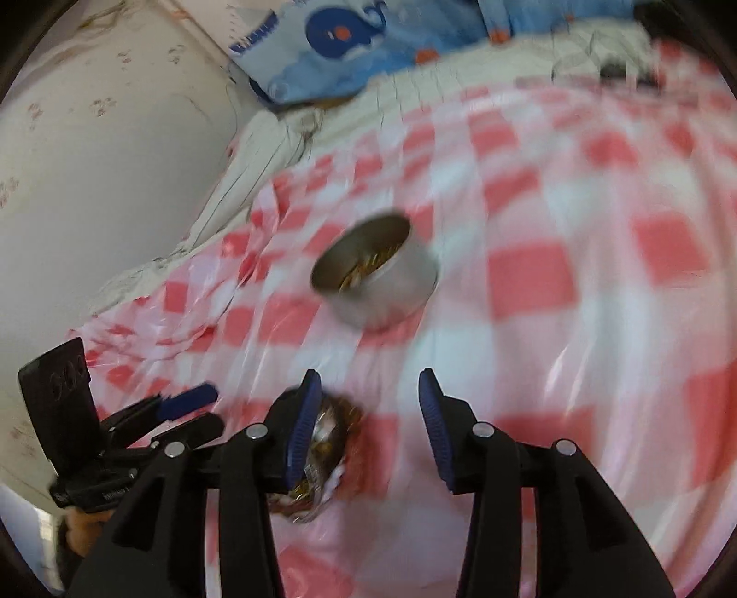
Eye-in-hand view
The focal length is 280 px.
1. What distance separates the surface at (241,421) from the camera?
232 mm
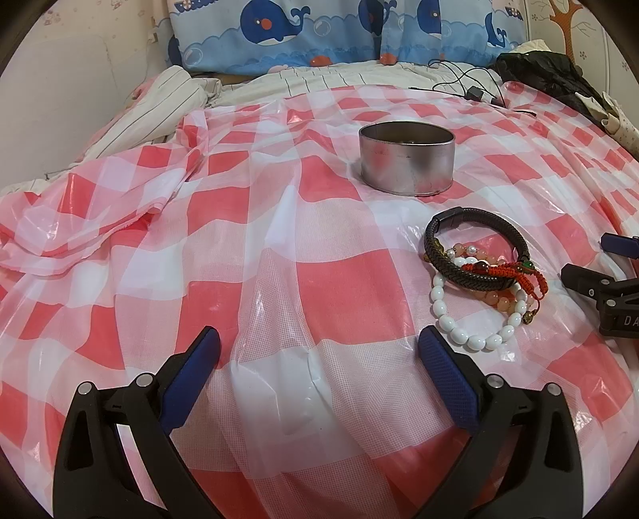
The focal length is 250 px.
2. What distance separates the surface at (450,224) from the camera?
161 mm
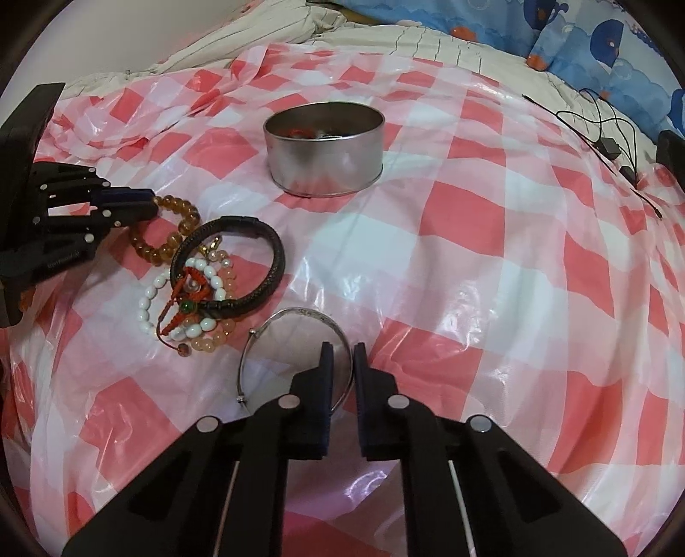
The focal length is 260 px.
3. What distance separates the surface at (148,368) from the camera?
120 mm
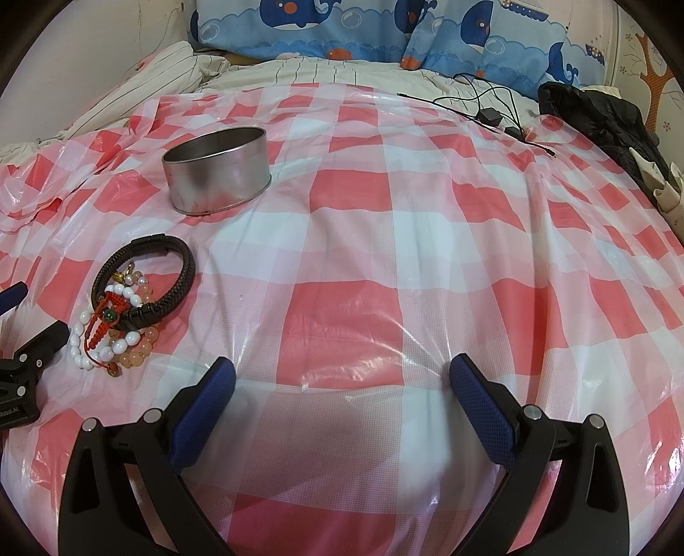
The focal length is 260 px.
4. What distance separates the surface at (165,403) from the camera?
90 mm
